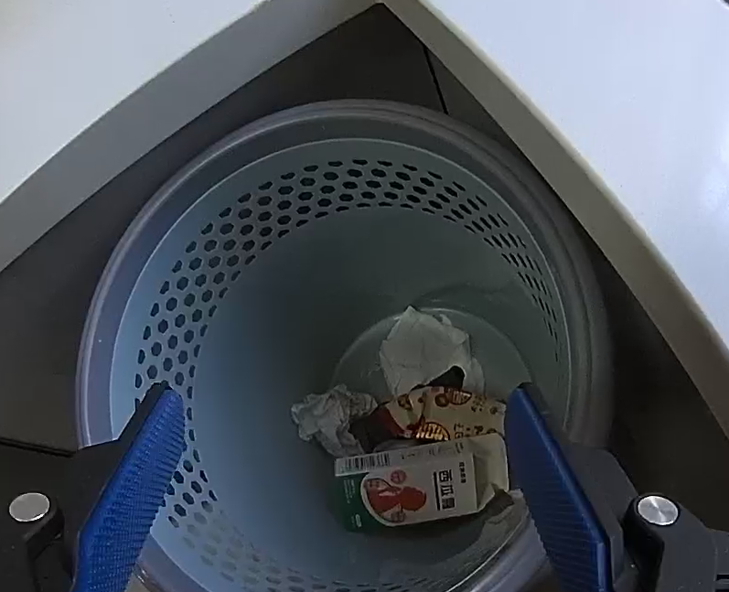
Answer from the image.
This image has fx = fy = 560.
In terms of depth, which comes first from the camera: point <294, 25> or point <284, 108>?
Point <294, 25> is nearer.
Where along the depth axis is point <457, 26>, counting from the camera in cm?
I'd estimate 18.5 centimetres.
Can you tell if point <355, 445> is closer to the camera than point <63, 520>? Answer yes or no.
no
